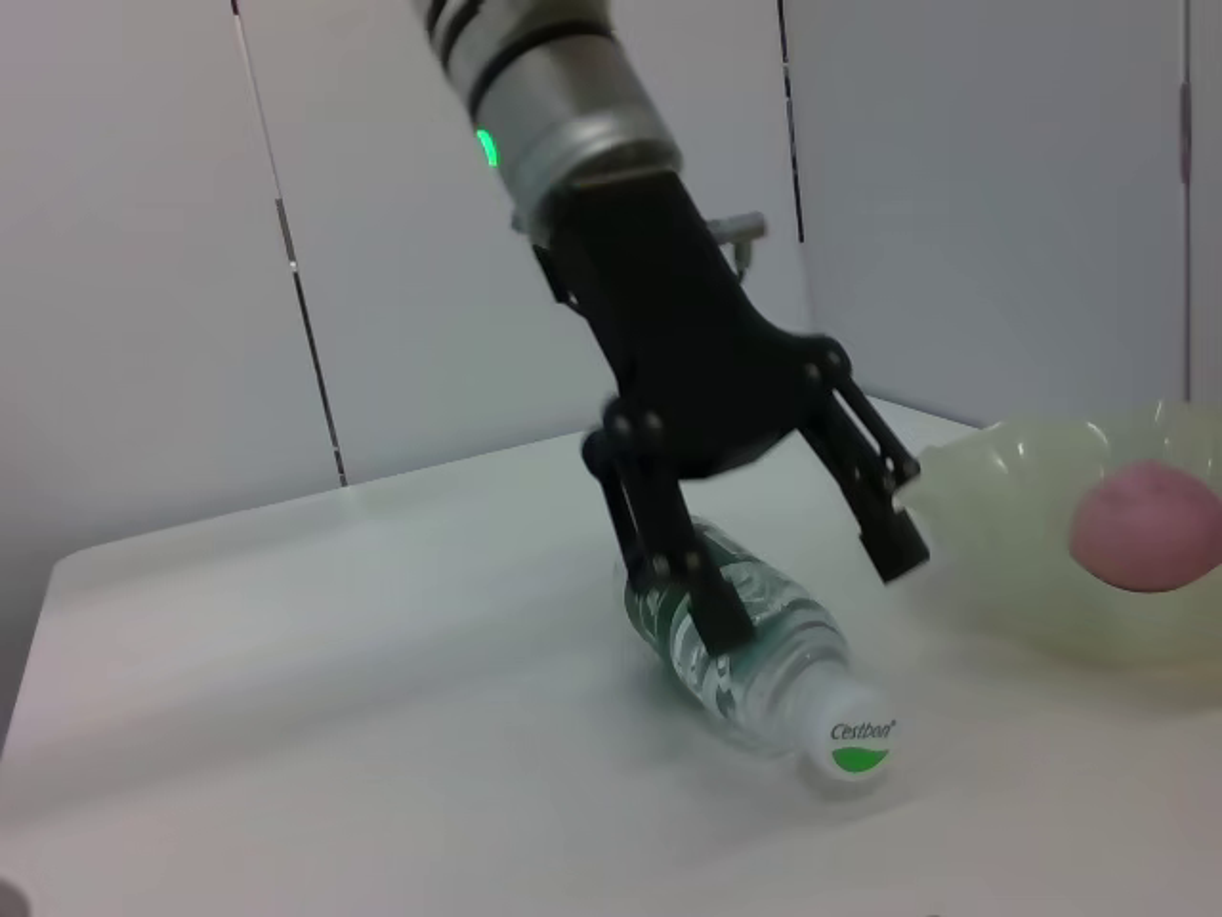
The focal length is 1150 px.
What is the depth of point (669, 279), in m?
0.354
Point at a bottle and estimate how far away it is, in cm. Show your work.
Location: (783, 692)
Edge pixels: (712, 713), (817, 604)
Span in the image = √((817 − 712)² + (713 − 604)²) = 151 px
Real span ≈ 5.6 cm
Distance from the camera = focal length × real span ÷ span in the image = 1150 × 5.6 ÷ 151 = 42.6 cm
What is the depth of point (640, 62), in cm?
86.1
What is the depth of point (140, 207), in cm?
76.3
